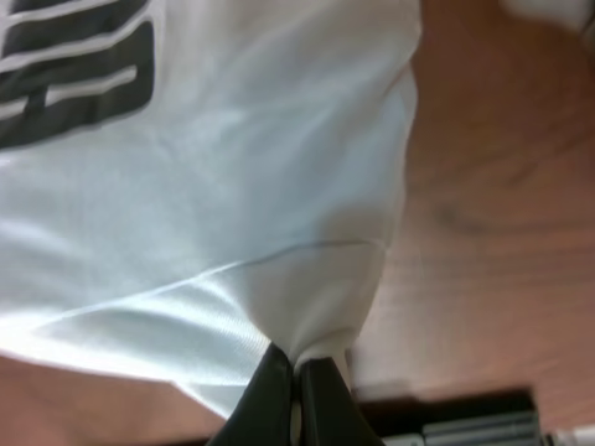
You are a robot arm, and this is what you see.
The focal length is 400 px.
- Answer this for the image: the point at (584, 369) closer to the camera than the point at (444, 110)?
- No.
